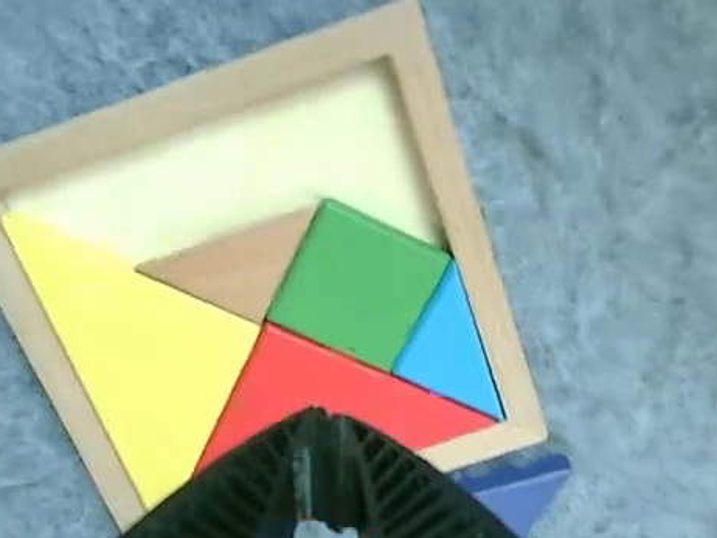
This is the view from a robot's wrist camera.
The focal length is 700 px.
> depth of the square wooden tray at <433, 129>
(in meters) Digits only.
0.170
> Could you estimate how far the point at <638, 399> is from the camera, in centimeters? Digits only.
19.6
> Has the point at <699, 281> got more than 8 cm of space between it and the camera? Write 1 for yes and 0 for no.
1
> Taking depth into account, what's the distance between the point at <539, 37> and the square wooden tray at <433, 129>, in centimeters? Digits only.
3.5
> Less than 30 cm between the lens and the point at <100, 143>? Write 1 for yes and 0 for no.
1
